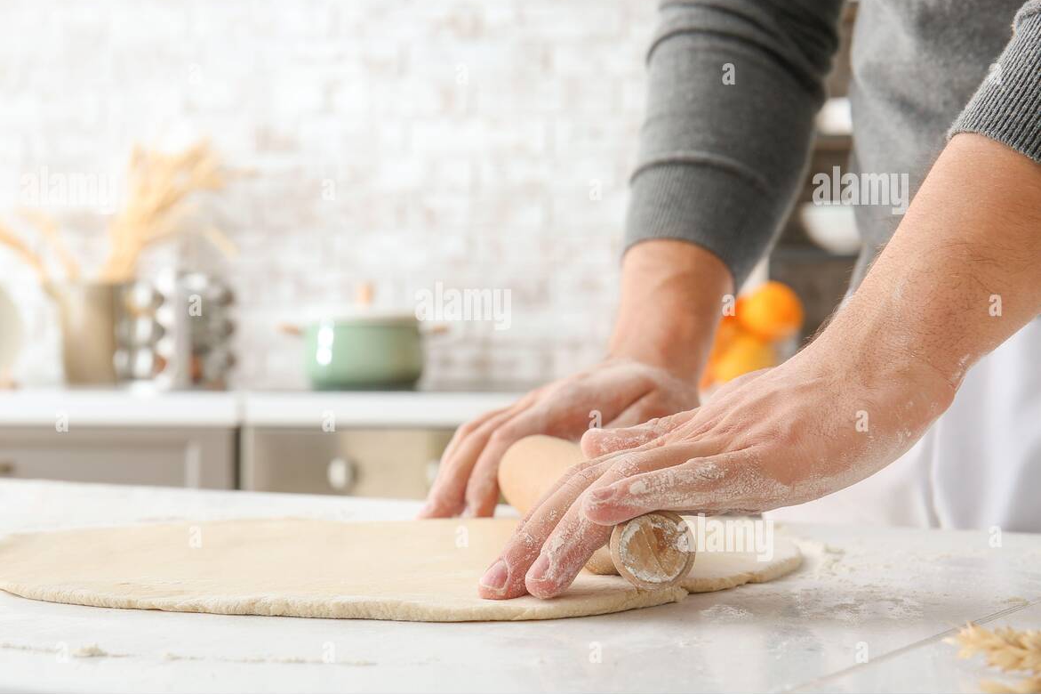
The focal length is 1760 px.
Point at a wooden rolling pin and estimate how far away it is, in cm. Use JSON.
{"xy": [628, 542], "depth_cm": 74.9}
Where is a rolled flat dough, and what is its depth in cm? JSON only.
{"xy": [317, 571], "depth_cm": 81.3}
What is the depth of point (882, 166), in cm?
108.1
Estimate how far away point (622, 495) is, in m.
0.74
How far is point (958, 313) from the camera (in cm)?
75.9
